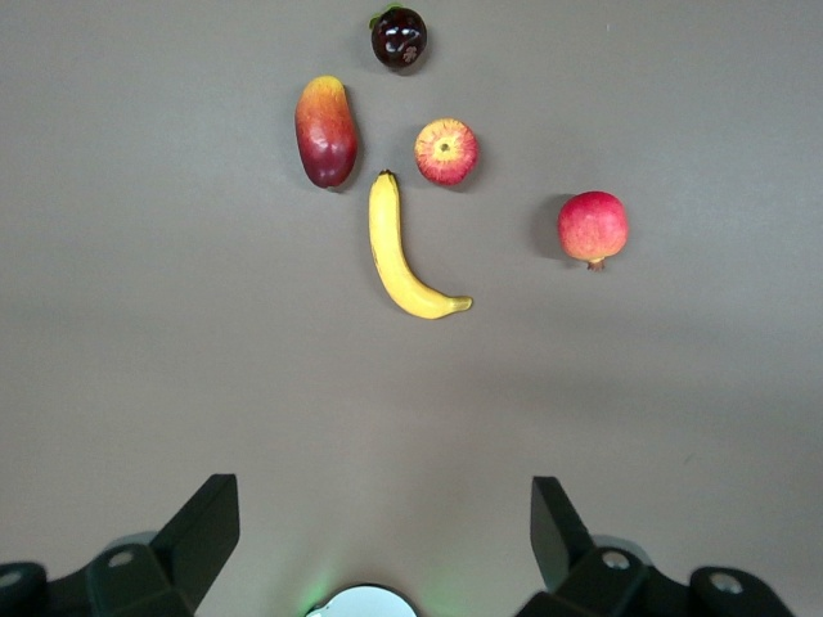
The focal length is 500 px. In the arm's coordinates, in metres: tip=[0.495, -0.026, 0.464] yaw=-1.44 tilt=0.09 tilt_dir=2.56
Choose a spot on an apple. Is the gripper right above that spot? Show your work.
Apple: at (446, 148)
Going straight down, the gripper lands at: (428, 309)
Error right in the image ≈ 0.024 m
Error up in the image ≈ 0.179 m
Image right, in the arm's axes = (cos(yaw), sin(yaw)) = (cos(-1.44), sin(-1.44)) = (0.130, -0.991)
Image up, in the arm's axes = (-sin(yaw), cos(yaw)) = (0.991, 0.130)
Move = error right * image right + error up * image up = 0.024 * (0.130, -0.991) + 0.179 * (0.991, 0.130) = (0.181, -0.001) m
New position = tip + move = (0.495, -0.026) + (0.181, -0.001) = (0.676, -0.027) m
Distance to move = sqrt(0.181^2 + (-0.001)^2) = 0.181 m
Lined up (within 0.02 m)? 0.181 >= 0.02, so no
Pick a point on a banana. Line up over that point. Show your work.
Banana: at (421, 301)
Going straight down, the gripper lands at: (428, 309)
Error right in the image ≈ -0.008 m
Error up in the image ≈ 0.010 m
Image right, in the arm's axes = (cos(yaw), sin(yaw)) = (cos(-1.44), sin(-1.44)) = (0.130, -0.991)
Image up, in the arm's axes = (-sin(yaw), cos(yaw)) = (0.991, 0.130)
Move = error right * image right + error up * image up = -0.008 * (0.130, -0.991) + 0.010 * (0.991, 0.130) = (0.009, 0.009) m
New position = tip + move = (0.495, -0.026) + (0.009, 0.009) = (0.504, -0.017) m
Distance to move = sqrt(0.009^2 + 0.009^2) = 0.013 m
Lined up before the move (within 0.02 m)? 0.013 < 0.02, so yes
